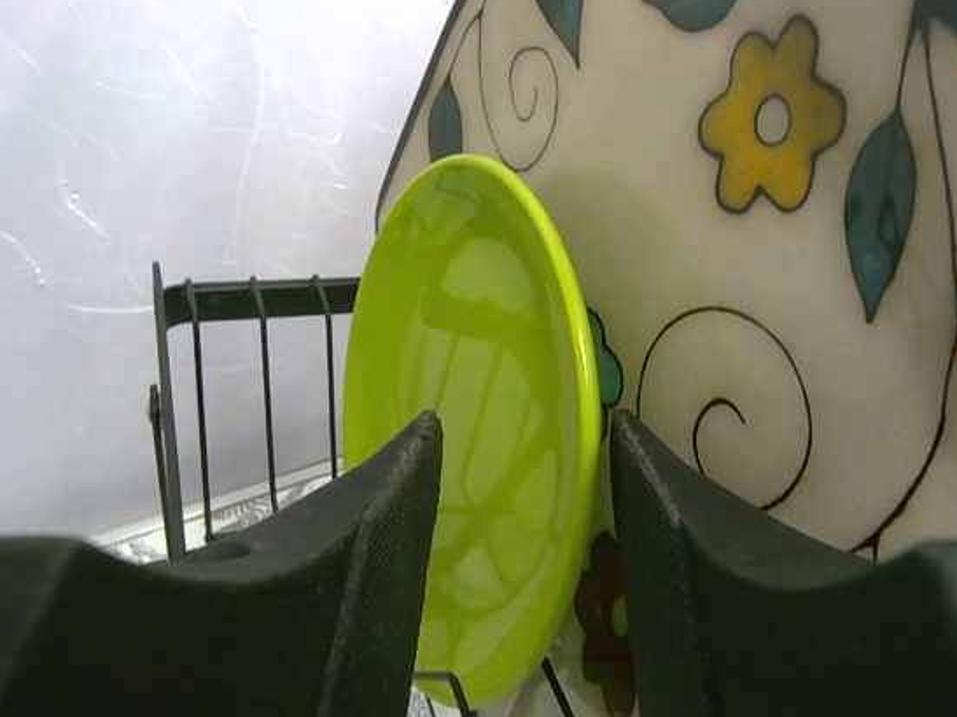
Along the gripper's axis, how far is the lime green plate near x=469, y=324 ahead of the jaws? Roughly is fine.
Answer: roughly 0.05 metres
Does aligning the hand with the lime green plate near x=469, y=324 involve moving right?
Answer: no
